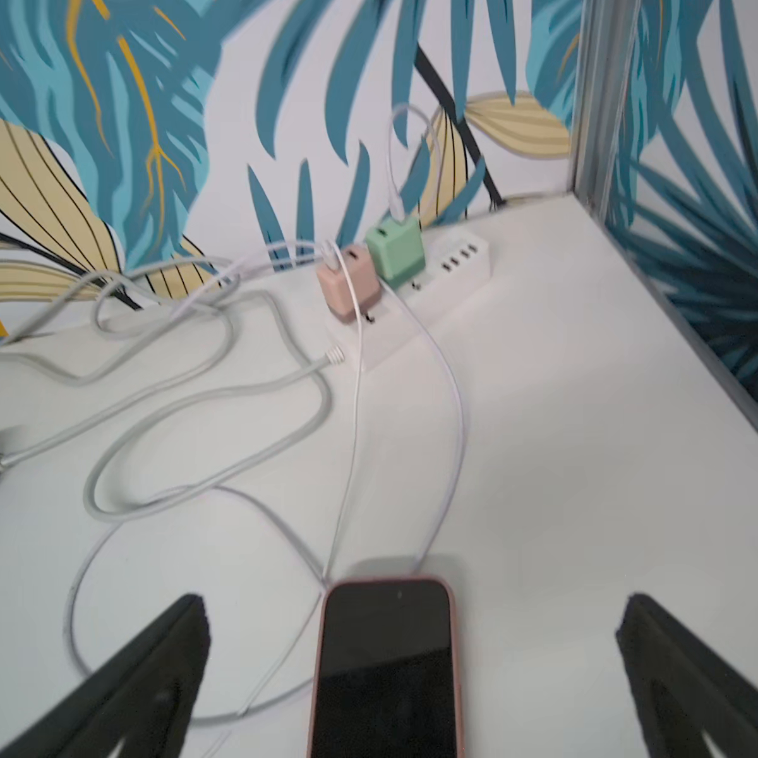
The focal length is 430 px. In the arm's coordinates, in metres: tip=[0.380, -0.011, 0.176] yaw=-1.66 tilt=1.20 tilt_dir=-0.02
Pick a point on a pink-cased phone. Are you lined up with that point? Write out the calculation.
Pink-cased phone: pixel (424, 577)
Going straight down, the gripper lands at: (471, 710)
Error right in the picture: about -0.021 m
Error up in the picture: about 0.056 m
Picture right, in the arm's axes = (cos(yaw), sin(yaw)) = (cos(-1.66), sin(-1.66)) = (-0.089, -0.996)
Picture up, in the arm's axes = (-sin(yaw), cos(yaw)) = (0.996, -0.089)
Move = error right * picture right + error up * picture up = -0.021 * (-0.089, -0.996) + 0.056 * (0.996, -0.089) = (0.058, 0.016) m
Goal = tip + move = (0.380, -0.011) + (0.058, 0.016) = (0.438, 0.005) m
Length of the move = sqrt(0.058^2 + 0.016^2) = 0.060 m
Lined up (within 0.02 m)? 0.060 >= 0.02, so no
